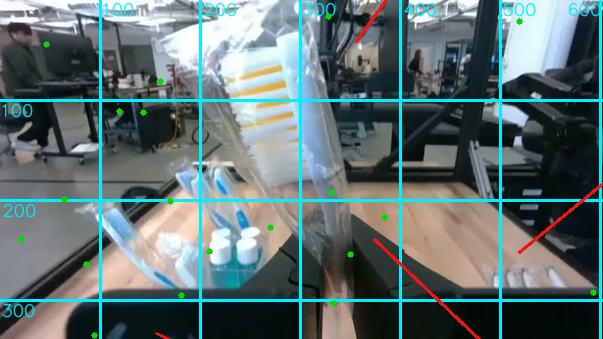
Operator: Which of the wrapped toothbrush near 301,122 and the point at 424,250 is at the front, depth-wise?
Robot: The wrapped toothbrush near 301,122.
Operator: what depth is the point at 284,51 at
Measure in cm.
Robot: 7.1 cm.
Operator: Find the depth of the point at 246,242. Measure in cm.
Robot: 33.0 cm.
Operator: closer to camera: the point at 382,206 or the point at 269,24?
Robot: The point at 269,24.
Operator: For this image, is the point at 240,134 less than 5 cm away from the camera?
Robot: No.
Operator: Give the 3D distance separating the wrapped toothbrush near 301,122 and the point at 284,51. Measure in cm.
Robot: 1.7 cm.
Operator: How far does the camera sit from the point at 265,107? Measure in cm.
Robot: 7.5 cm.
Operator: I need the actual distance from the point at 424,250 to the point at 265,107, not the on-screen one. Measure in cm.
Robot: 47.6 cm.
